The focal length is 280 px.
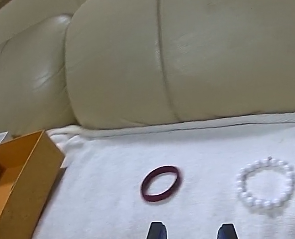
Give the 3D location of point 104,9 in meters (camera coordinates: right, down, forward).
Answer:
(-0.082, -0.201, 0.480)

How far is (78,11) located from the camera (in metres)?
0.550

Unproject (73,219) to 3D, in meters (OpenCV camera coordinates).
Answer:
(-0.100, 0.126, 0.341)

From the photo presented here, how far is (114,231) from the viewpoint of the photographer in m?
0.299

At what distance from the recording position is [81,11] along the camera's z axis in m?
0.538

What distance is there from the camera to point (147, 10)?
1.367 ft

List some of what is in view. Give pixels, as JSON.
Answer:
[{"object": "dark red bangle", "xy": [161, 183]}, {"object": "white pearl bracelet", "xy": [265, 185]}]

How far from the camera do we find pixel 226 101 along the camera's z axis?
1.217ft

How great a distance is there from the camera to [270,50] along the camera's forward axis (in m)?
0.331

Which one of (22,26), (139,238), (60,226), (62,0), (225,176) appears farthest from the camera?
(22,26)

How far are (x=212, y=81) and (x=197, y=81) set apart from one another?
0.85 inches

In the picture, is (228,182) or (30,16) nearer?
(228,182)

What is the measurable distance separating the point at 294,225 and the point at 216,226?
0.077m

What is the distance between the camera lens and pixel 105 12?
0.474 meters

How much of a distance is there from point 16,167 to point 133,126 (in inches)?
10.15

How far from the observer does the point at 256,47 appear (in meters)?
0.339

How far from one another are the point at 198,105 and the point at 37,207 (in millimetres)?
275

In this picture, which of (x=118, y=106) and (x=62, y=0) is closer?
(x=118, y=106)
